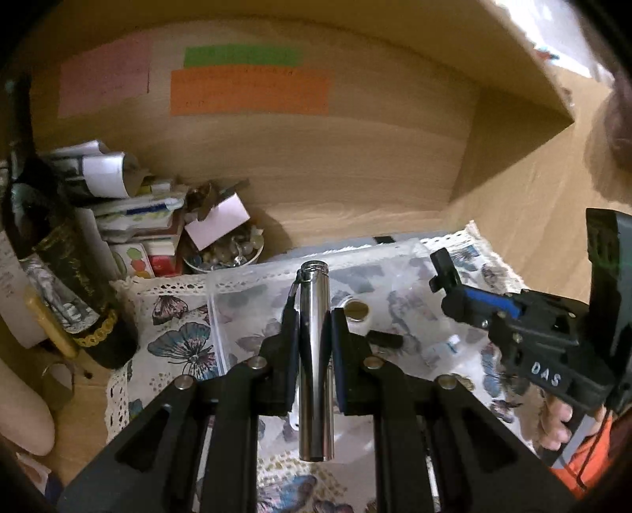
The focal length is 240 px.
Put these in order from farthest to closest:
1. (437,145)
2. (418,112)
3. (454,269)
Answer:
(437,145) > (418,112) > (454,269)

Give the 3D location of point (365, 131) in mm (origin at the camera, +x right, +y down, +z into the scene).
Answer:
(73, -185, 326)

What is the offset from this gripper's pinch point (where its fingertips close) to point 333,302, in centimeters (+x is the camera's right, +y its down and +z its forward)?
(2.0, 2.4, 16.3)

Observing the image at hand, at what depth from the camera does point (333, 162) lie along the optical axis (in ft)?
1.121

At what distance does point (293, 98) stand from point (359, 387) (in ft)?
1.034

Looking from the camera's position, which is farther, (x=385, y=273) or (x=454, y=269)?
(x=385, y=273)

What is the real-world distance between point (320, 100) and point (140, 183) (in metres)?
0.248

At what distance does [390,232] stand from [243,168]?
0.307 metres

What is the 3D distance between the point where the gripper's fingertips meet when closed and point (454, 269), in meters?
0.112

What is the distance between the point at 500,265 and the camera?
0.360m

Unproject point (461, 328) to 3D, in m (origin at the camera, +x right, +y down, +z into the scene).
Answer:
(0.198, 0.101, 0.277)

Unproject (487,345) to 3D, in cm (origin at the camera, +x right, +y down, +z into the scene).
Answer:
(23.3, 12.4, 25.4)

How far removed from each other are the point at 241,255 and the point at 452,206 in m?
0.448

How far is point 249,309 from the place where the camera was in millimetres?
268

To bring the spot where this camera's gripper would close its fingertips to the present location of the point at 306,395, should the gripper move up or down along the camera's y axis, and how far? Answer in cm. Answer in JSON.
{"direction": "down", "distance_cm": 2.5}

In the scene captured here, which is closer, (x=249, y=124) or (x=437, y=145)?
(x=249, y=124)

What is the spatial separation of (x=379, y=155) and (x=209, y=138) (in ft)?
0.839

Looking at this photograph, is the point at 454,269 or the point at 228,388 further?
the point at 454,269

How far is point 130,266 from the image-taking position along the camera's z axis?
19.8cm

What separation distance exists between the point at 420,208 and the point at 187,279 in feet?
1.444

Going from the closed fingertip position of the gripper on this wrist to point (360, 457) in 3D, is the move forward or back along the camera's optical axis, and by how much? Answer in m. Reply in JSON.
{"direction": "forward", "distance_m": 0.020}

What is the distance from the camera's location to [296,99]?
266 millimetres

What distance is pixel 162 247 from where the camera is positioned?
21.2cm

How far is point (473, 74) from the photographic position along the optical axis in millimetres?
244

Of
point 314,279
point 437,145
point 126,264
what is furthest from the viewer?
point 437,145

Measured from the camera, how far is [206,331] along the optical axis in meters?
0.230

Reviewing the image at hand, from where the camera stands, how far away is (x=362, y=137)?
331 millimetres
